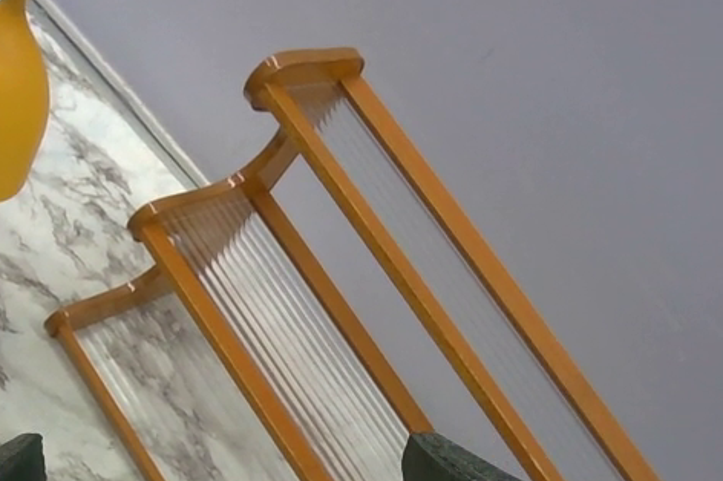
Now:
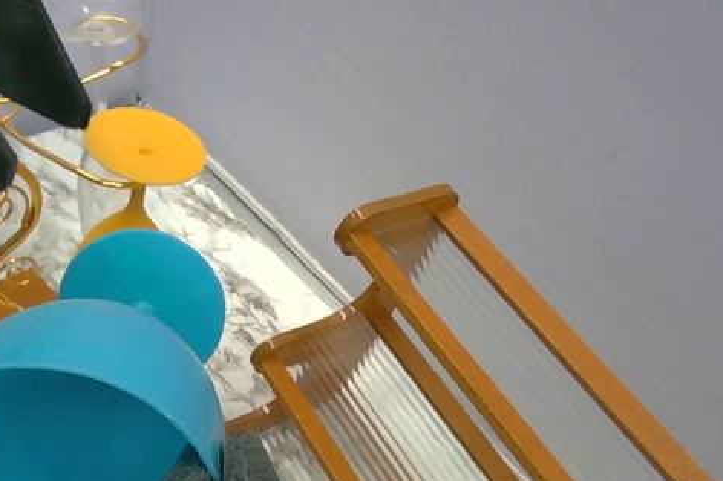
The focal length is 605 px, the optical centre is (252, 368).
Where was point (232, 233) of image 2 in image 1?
[76, 91]
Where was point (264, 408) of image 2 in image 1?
[128, 285]
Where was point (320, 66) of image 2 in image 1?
out of view
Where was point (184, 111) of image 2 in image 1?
out of view
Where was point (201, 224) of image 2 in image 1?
hidden
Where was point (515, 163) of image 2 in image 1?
[398, 47]
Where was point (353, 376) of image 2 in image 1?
[220, 256]
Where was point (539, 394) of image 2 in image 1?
[431, 270]
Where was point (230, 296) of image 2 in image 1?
[78, 162]
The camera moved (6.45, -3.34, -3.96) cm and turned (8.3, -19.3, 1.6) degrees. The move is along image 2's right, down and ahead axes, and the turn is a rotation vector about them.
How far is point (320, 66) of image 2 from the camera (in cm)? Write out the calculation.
Same point in image 1: out of view, so can't triangulate
Depth by eye ≈ 66.9 cm
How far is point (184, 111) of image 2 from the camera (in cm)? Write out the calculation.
Same point in image 1: out of view, so can't triangulate
Depth by eye ≈ 90.3 cm
